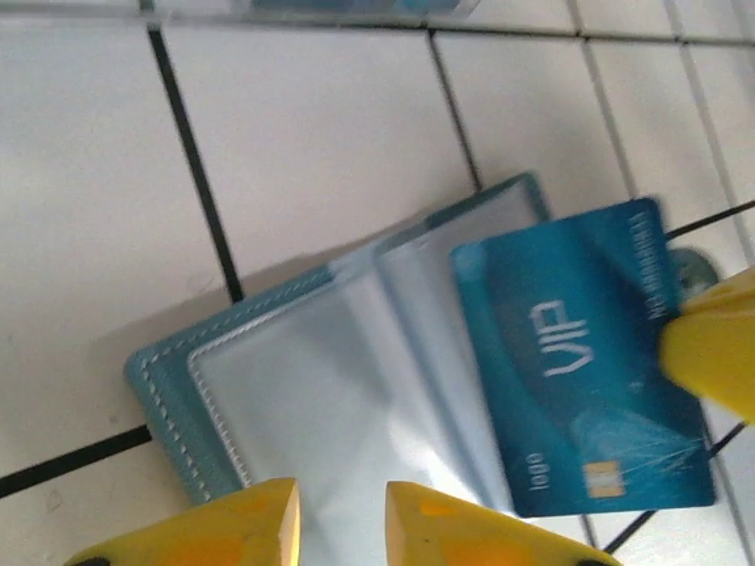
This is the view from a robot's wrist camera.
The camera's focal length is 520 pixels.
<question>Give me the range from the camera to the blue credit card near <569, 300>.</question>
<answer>Around 13.7cm</answer>
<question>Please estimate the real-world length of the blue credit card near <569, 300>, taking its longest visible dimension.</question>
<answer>Around 8.3cm</answer>
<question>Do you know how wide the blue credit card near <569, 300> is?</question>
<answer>Around 4.6cm</answer>
